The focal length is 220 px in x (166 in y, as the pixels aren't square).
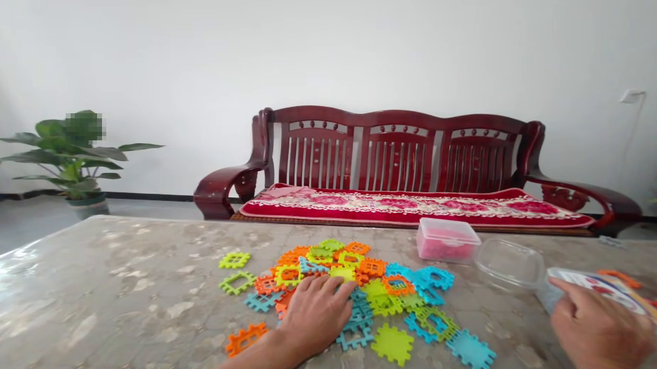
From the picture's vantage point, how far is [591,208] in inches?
37.16

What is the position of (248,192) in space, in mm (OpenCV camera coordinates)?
(-422, 52, 1242)

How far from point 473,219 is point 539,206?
55.2 centimetres

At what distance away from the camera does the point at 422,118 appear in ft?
4.257

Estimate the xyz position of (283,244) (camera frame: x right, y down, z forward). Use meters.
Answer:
(-0.110, 0.196, 0.574)

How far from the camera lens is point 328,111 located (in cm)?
135.2

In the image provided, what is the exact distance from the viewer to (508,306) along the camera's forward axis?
15.27 inches

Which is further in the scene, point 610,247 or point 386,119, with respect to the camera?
point 386,119

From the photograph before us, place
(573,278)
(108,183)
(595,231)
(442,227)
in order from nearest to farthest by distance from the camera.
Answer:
(573,278), (442,227), (595,231), (108,183)

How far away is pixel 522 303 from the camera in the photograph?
395mm

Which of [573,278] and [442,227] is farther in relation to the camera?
[442,227]

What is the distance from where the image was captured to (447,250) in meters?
0.497

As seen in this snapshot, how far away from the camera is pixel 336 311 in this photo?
33.4cm

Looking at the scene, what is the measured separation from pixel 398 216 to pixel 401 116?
833mm

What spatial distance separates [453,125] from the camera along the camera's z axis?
4.259 feet

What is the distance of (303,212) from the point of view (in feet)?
3.203

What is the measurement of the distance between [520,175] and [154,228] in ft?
6.003

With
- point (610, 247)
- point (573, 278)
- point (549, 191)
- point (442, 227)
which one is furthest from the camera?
point (549, 191)

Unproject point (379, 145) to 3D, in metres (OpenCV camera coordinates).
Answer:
(0.320, -0.319, 1.363)

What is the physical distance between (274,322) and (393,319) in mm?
188

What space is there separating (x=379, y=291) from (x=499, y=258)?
29.6 cm

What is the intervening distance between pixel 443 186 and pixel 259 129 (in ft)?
4.000

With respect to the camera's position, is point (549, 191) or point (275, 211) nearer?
point (275, 211)
